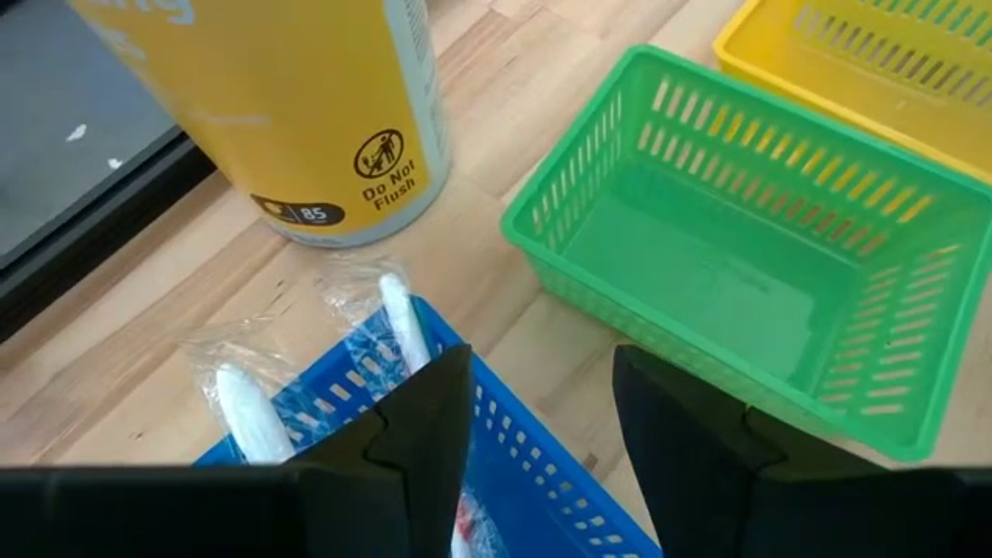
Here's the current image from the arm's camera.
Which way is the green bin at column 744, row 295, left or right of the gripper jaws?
Right

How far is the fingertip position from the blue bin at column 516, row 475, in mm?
92 millimetres

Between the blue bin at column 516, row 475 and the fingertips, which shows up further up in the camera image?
The fingertips

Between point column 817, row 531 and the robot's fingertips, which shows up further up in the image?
The robot's fingertips

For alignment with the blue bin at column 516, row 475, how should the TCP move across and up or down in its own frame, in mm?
Left by 4 millimetres, down by 75 millimetres

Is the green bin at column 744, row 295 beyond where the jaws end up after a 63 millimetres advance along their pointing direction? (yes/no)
Yes

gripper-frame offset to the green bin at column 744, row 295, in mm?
Right by 100 millimetres, down by 27 millimetres, forward by 115 millimetres

